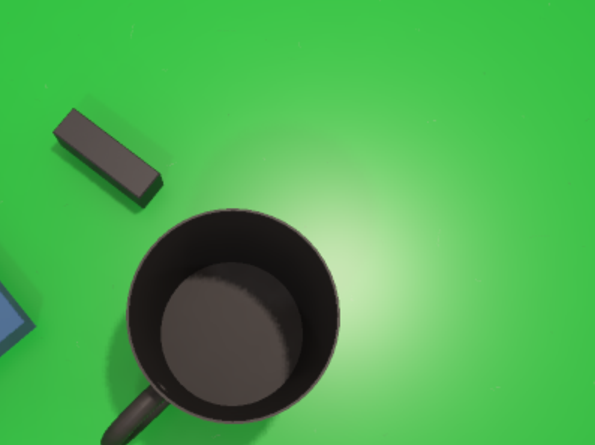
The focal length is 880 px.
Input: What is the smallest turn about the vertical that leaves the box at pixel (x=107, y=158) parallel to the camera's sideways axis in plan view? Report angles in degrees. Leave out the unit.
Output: 37
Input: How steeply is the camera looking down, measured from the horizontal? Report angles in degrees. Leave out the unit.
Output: 78
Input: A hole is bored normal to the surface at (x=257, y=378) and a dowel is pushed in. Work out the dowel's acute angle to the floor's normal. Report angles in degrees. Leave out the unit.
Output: 0
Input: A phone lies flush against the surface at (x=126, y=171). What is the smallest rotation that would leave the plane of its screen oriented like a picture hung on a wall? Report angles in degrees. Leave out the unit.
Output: 90
